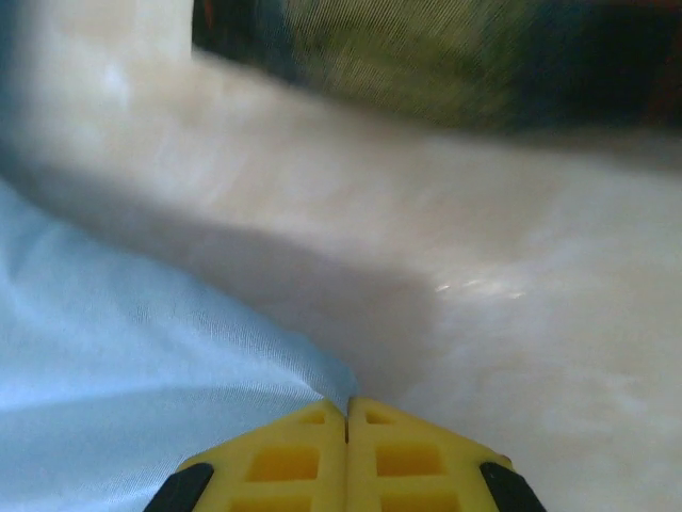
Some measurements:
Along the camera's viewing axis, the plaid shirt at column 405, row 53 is 0.087 m out.
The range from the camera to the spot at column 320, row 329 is 0.162 m.
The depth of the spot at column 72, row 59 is 0.161 m.
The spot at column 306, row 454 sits 0.070 m from the camera.
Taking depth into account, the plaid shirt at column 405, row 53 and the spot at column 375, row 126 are 0.069 m apart.
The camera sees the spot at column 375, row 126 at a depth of 0.155 m.
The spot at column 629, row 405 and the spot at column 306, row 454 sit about 0.145 m from each other.
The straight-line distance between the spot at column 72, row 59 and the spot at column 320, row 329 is 0.142 m.
